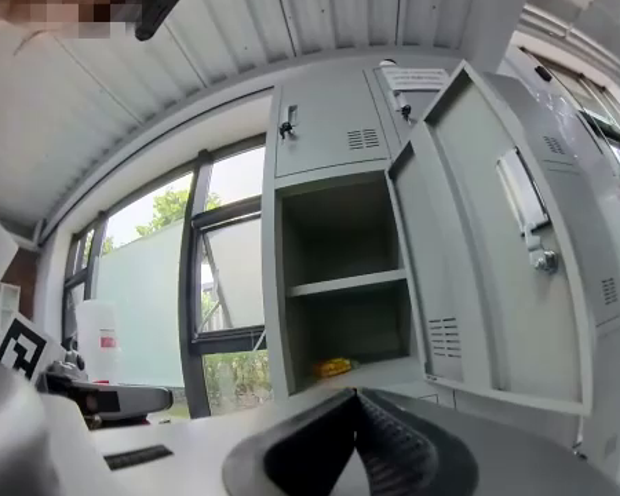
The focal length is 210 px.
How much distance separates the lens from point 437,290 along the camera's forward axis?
0.891ft

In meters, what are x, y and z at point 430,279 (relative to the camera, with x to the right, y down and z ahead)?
(0.188, 0.045, 0.289)

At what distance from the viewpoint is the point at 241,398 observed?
109.3 cm

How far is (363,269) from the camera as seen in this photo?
2.494 ft

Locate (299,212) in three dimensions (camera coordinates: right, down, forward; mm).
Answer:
(-28, -92, 560)

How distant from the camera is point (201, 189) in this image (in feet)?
5.432

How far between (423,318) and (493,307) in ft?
0.477

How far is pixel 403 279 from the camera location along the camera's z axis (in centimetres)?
38.8

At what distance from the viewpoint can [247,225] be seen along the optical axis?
57.74 inches

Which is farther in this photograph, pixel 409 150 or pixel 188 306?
pixel 188 306

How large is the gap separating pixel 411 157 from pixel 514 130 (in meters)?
0.211

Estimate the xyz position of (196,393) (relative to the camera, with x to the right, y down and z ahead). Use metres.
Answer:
(-0.769, 0.868, 1.087)

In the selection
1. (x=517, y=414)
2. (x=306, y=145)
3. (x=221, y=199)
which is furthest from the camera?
(x=221, y=199)

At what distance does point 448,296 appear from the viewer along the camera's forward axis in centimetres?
24.6

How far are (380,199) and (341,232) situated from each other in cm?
23.8

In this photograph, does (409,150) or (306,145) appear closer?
(409,150)

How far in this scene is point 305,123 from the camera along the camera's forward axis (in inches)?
20.96

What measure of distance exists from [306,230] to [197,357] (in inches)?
45.84

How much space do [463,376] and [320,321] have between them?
58.6 cm

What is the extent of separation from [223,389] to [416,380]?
1.337 m

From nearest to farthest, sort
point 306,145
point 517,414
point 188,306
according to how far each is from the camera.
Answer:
point 517,414
point 306,145
point 188,306

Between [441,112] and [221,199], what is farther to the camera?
[221,199]

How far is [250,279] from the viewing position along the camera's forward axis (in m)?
1.323
